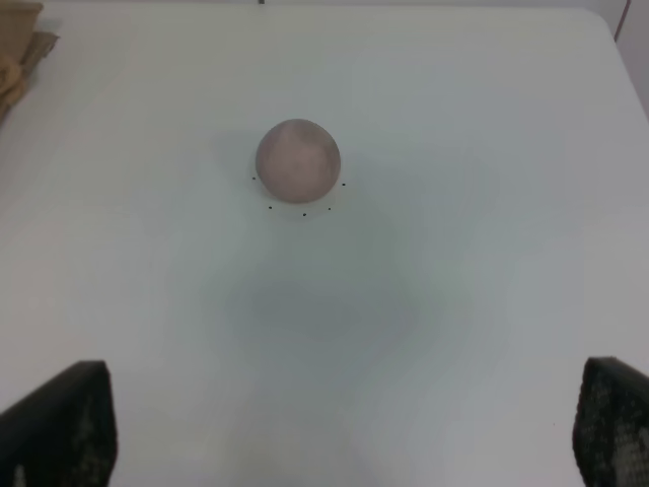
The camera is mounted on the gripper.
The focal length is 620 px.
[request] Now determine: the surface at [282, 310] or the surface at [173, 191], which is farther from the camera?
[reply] The surface at [173, 191]
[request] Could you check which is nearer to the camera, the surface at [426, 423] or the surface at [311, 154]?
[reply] The surface at [426, 423]
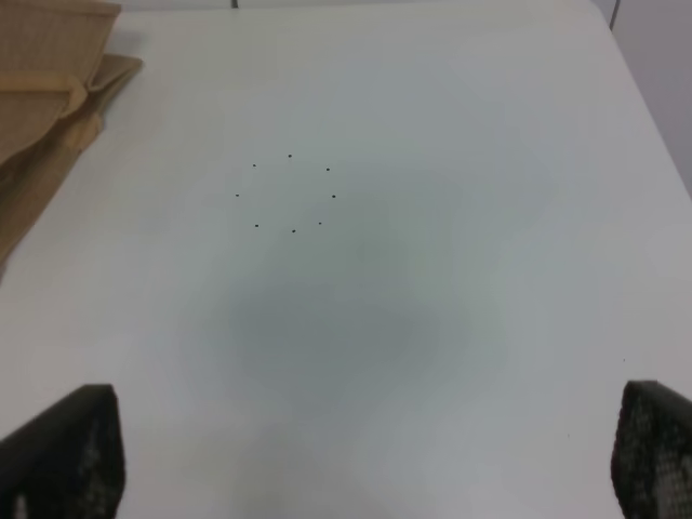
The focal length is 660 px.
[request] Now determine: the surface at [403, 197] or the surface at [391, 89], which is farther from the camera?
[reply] The surface at [391, 89]
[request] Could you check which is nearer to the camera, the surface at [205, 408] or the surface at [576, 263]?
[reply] The surface at [205, 408]
